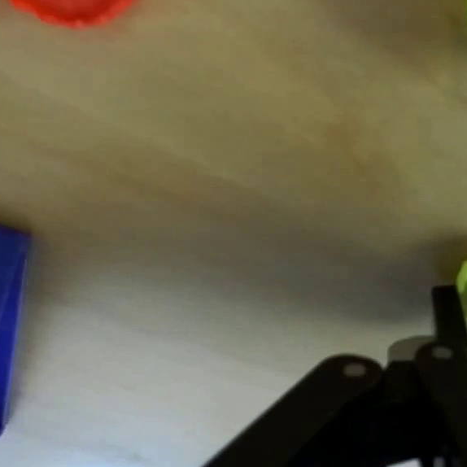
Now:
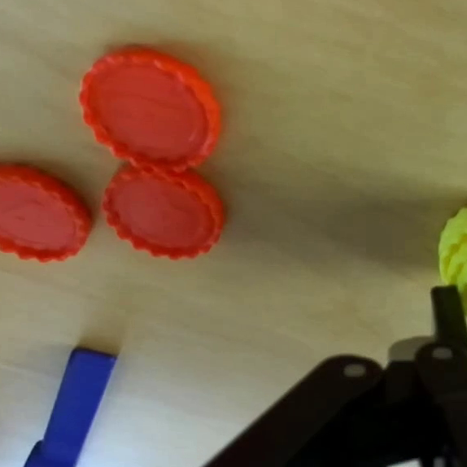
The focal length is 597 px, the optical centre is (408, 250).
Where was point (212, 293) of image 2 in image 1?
[146, 113]
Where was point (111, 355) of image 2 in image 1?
[21, 232]
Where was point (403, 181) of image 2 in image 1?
out of view
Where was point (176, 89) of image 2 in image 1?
out of view
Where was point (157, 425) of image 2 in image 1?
[98, 351]
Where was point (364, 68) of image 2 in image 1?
out of view
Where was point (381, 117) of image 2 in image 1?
out of view
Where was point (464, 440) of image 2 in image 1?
on the gripper
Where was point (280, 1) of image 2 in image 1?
out of view
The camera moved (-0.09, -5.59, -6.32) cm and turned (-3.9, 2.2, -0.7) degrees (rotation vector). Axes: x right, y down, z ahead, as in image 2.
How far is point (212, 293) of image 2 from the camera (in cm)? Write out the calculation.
Same point in image 1: (146, 113)
Lens distortion: small
Corrected for the turn = (146, 113) rotated by (3.9, -2.2, 0.7) degrees = (115, 63)
Shift in y = 63 - 293 = -230 px
Pixels from centre = 63 - 250 = -187 px
Depth = (focal length * move down - pixels from centre * move ahead) / shift = (597 * (-5.59) - (-187) * (-6.32)) / (-230) = (-3337.23 - 1181.84) / (-230) = -4519.07 / (-230) = 19.6 cm
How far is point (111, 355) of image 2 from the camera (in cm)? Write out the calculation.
Same point in image 1: (21, 232)
Lens distortion: small
Corrected for the turn = (21, 232) rotated by (3.9, -2.2, 0.7) degrees = (-14, 185)
Shift in y = 185 - 355 = -170 px
Pixels from centre = 185 - 250 = -65 px
Depth = (focal length * move down - pixels from centre * move ahead) / shift = (597 * (-5.59) - (-65) * (-6.32)) / (-170) = (-3337.23 - 410.8) / (-170) = -3748.03 / (-170) = 22.0 cm
